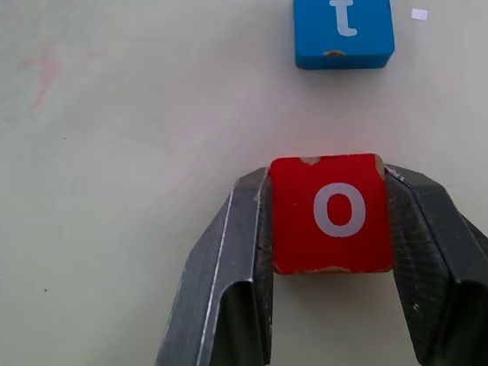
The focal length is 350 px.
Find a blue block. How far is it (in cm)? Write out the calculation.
Location: (341, 9)
Endpoints: (294, 21), (391, 18)
Span in pixels = sqrt((391 - 294)^2 + (21 - 18)^2) = 97 px
Physical span ≈ 3.0 cm
Distance = focal length * physical span / span in pixels = 350 * 3.0 / 97 = 10.8 cm
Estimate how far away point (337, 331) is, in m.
0.081
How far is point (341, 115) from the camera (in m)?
0.104
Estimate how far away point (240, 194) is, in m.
0.086
